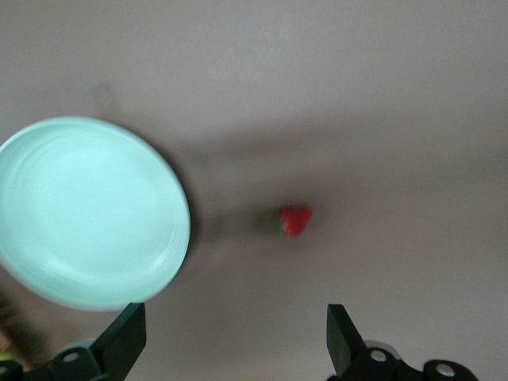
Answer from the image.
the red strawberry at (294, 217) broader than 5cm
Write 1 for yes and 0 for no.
0
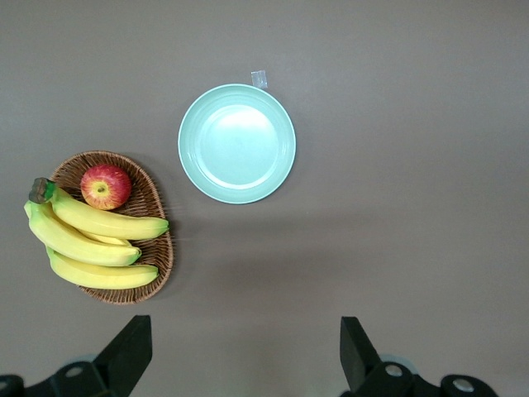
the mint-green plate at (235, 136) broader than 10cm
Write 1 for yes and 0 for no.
1
